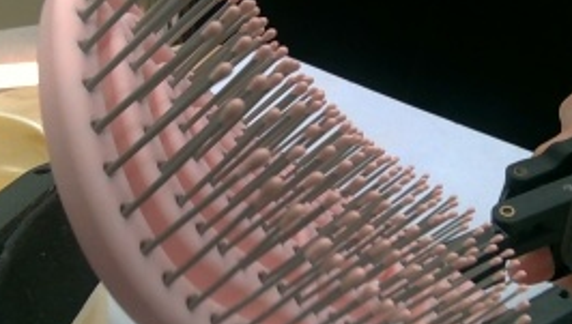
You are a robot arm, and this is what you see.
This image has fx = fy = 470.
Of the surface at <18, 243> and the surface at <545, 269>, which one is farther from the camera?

The surface at <545, 269>.

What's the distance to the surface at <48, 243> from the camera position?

7.3 cm.

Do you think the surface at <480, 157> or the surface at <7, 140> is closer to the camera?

The surface at <7, 140>.

